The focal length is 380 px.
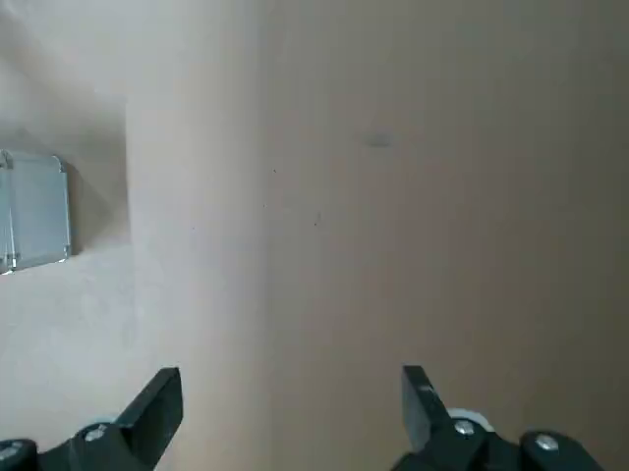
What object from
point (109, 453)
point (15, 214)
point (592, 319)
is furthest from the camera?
point (592, 319)

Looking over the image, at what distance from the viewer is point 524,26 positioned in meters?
0.552

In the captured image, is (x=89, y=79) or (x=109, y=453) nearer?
(x=109, y=453)

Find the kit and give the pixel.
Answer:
(34, 208)

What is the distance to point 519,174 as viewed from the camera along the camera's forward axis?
0.574 meters

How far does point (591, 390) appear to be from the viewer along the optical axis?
605mm

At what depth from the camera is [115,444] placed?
9.1 cm

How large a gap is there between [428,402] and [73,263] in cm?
65.5

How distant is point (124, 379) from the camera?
24.68 inches

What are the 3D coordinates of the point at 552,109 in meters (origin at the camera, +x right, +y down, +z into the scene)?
(0.354, -0.191, 0.563)

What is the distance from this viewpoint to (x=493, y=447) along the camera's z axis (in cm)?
9.4

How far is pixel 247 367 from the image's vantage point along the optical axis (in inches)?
24.36

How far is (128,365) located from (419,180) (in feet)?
1.828

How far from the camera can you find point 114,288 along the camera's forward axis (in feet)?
2.007

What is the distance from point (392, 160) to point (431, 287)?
20.8cm

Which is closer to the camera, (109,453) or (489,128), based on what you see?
(109,453)

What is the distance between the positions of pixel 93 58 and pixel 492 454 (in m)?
0.696

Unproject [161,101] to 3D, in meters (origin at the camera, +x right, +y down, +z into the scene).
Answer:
(-0.235, -0.208, 0.578)
